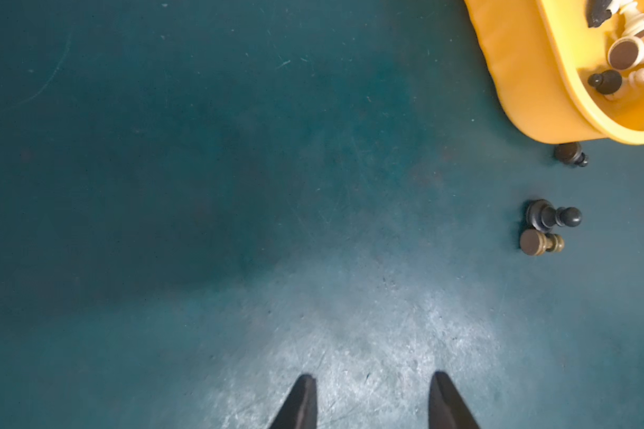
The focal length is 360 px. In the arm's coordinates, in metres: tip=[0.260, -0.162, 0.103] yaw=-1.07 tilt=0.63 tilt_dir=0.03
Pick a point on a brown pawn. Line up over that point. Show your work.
Brown pawn: pixel (539, 243)
Where the gripper would land: (314, 322)
Gap right in the image ≈ 0.134 m
Gap up in the image ≈ 0.036 m
Image right, in the arm's axes = (cos(yaw), sin(yaw)) = (cos(-1.07), sin(-1.07)) = (0.480, -0.877)
Image up, in the arm's axes = (-sin(yaw), cos(yaw)) = (0.877, 0.480)
Move = gap right × image right + gap up × image up = 0.134 × (0.480, -0.877) + 0.036 × (0.877, 0.480) = (0.096, -0.100) m
New position = tip + move = (0.260, -0.162) + (0.096, -0.100) = (0.356, -0.262) m
Length of the move = √(0.096² + (-0.100)²) = 0.139 m
Lined up before the move (within 0.02 m)? 0.139 ≥ 0.02, so no
